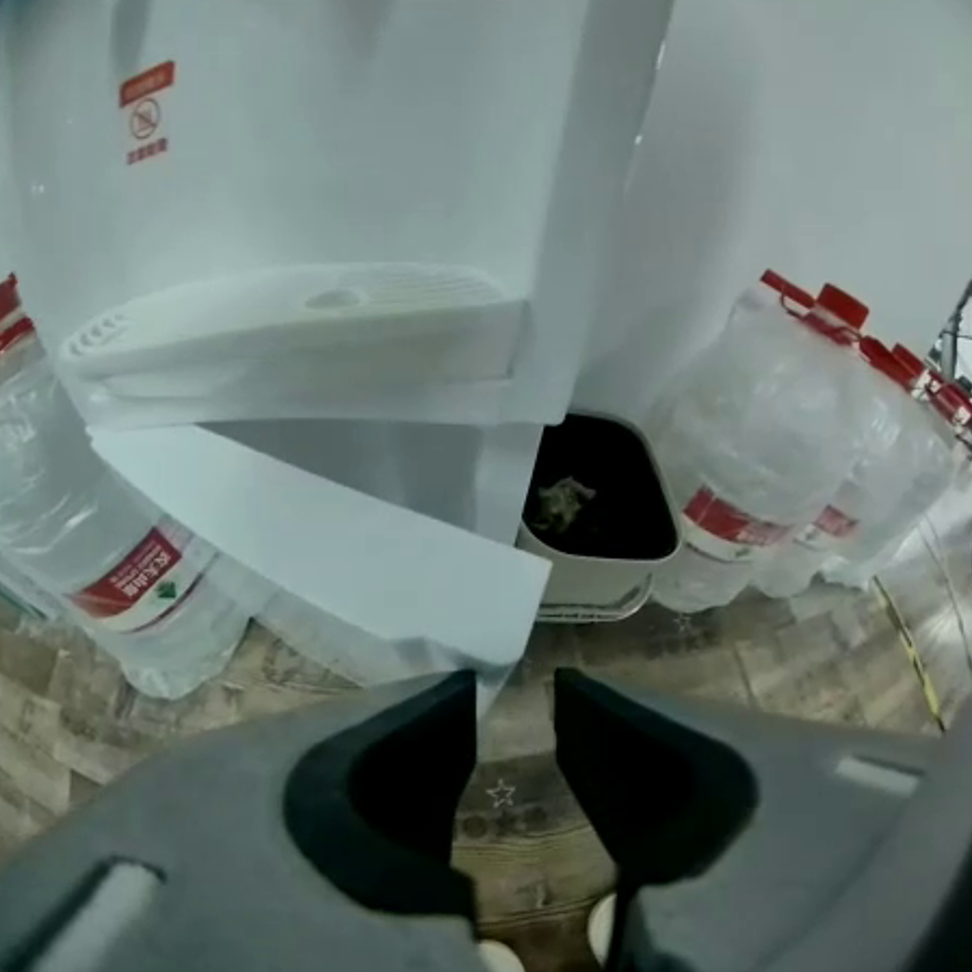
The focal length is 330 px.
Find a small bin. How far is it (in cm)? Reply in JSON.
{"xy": [596, 511], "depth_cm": 44.5}
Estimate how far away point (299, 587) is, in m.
0.106
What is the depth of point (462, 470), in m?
0.246
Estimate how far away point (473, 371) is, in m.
0.126
